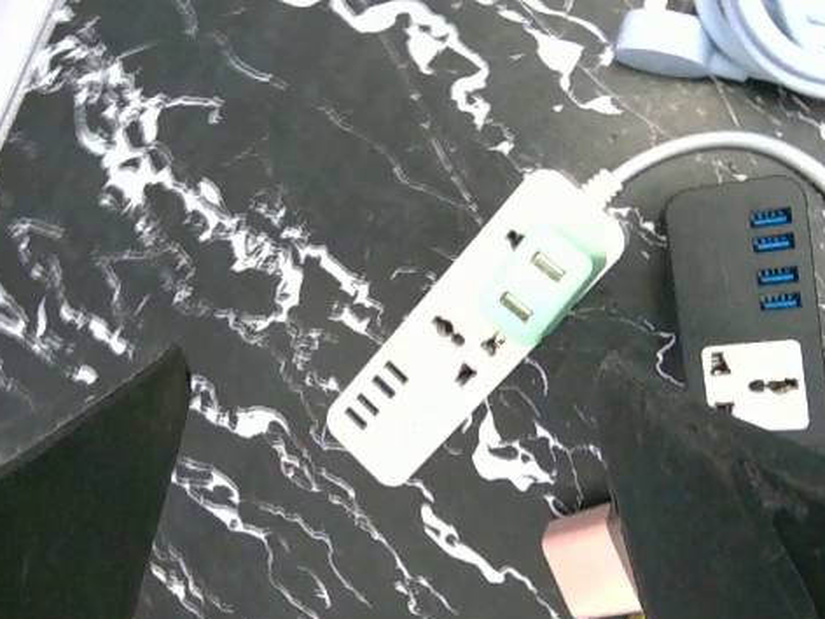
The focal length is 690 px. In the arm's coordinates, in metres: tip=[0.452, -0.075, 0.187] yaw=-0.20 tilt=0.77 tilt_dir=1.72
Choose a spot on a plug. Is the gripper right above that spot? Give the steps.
Plug: at (663, 42)
Where the gripper would land: (484, 295)
Error right in the picture ~ 0.056 m
Error up in the picture ~ 0.090 m
Picture right, in the arm's axes = (cos(yaw), sin(yaw)) = (cos(-0.20), sin(-0.20)) = (0.980, -0.199)
Picture up, in the arm's axes = (-sin(yaw), cos(yaw)) = (0.199, 0.980)
Move = error right * picture right + error up * picture up = 0.056 * (0.980, -0.199) + 0.090 * (0.199, 0.980) = (0.073, 0.077) m
Target = tip + move = (0.452, -0.075) + (0.073, 0.077) = (0.525, 0.002) m
Distance to move = sqrt(0.073**2 + 0.077**2) = 0.106 m
Lined up (within 0.02 m)? 0.106 >= 0.02, so no
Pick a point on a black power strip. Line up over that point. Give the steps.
Black power strip: at (741, 245)
Where the gripper would land: (484, 295)
Error right in the picture ~ 0.087 m
Error up in the picture ~ 0.017 m
Picture right, in the arm's axes = (cos(yaw), sin(yaw)) = (cos(-0.20), sin(-0.20)) = (0.980, -0.199)
Picture up, in the arm's axes = (-sin(yaw), cos(yaw)) = (0.199, 0.980)
Move = error right * picture right + error up * picture up = 0.087 * (0.980, -0.199) + 0.017 * (0.199, 0.980) = (0.089, -0.001) m
Target = tip + move = (0.452, -0.075) + (0.089, -0.001) = (0.541, -0.076) m
Distance to move = sqrt(0.089**2 + (-0.001)**2) = 0.089 m
Lined up to begin with (within 0.02 m)? 0.089 >= 0.02, so no
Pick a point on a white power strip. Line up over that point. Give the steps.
White power strip: at (446, 357)
Where the gripper would land: (484, 295)
Error right in the picture ~ -0.025 m
Error up in the picture ~ -0.036 m
Picture right, in the arm's axes = (cos(yaw), sin(yaw)) = (cos(-0.20), sin(-0.20)) = (0.980, -0.199)
Picture up, in the arm's axes = (-sin(yaw), cos(yaw)) = (0.199, 0.980)
Move = error right * picture right + error up * picture up = -0.025 * (0.980, -0.199) + (-0.036) * (0.199, 0.980) = (-0.032, -0.030) m
Target = tip + move = (0.452, -0.075) + (-0.032, -0.030) = (0.420, -0.105) m
Distance to move = sqrt((-0.032)**2 + (-0.030)**2) = 0.044 m
Lined up to begin with (within 0.02 m)? 0.044 >= 0.02, so no
